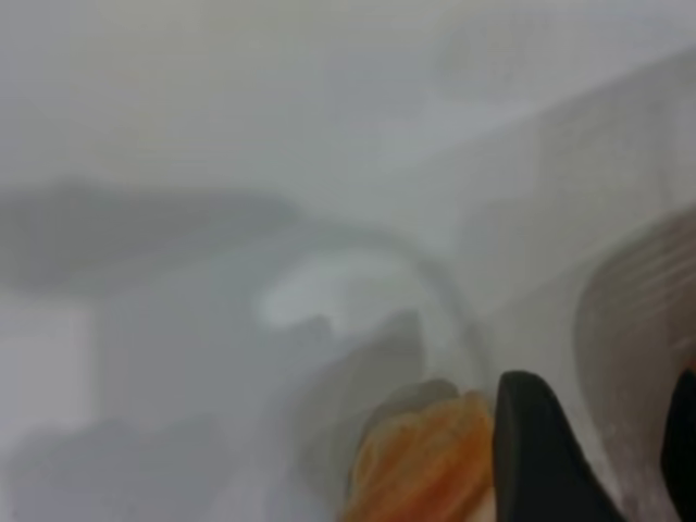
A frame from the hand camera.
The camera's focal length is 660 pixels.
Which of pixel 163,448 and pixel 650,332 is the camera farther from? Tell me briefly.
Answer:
Pixel 650,332 is further away.
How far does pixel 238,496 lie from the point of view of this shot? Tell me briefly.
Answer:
I'd say 0.218m.
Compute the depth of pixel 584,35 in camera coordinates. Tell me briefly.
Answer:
Maybe 0.256m.
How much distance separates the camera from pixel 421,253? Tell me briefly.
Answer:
Its depth is about 0.237m.
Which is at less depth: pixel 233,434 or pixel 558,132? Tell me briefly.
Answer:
That's pixel 233,434.
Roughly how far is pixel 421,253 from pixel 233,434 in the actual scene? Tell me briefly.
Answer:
About 0.089m, straight-line.
